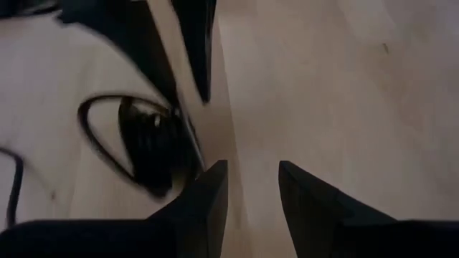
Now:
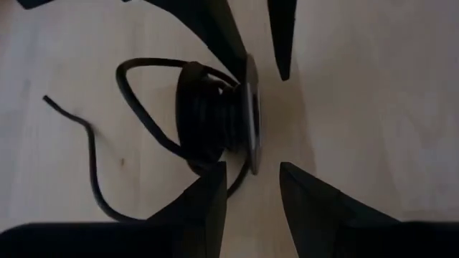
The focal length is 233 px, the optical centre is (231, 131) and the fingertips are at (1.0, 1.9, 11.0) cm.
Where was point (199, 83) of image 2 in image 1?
[138, 115]
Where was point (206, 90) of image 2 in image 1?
[145, 121]
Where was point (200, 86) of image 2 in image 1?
[139, 117]
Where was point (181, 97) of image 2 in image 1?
[124, 127]
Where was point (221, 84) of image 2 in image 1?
[157, 114]
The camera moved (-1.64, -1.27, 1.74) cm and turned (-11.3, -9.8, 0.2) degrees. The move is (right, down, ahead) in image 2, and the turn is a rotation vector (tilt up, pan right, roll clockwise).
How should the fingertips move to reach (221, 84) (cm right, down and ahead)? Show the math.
In image 1: (157, 114)
Lens distortion: small
With the camera's turn undone = (157, 114) rotated by (11.3, 9.8, -0.2) degrees = (197, 68)
Parallax in x = 197 − 221 = -24 px
Pixels from centre = 197 − 231 = -34 px
Depth = (focal length × move right − pixels from centre × move ahead) ÷ parallax = (233 × (-1.64) − (-34) × 1.74) ÷ (-24) = (-382.12 − (-59.16)) ÷ (-24) = -322.96 ÷ (-24) = 13.5 cm
Right of the camera = (x − centre x) × depth ÷ focal length = (221 − 231) × 13.5 ÷ 233 = -0.6 cm
Down from the camera = (y − centre y) × depth ÷ focal length = (84 − 131) × 13.5 ÷ 233 = -2.7 cm
Offset = (right, down, depth) − fingertips = (-0.6, -2.7, 13.5) − (1.0, 1.9, 11.0) = (-1.6, -4.6, 2.5) cm
Would the fingertips close on that exact spot? no
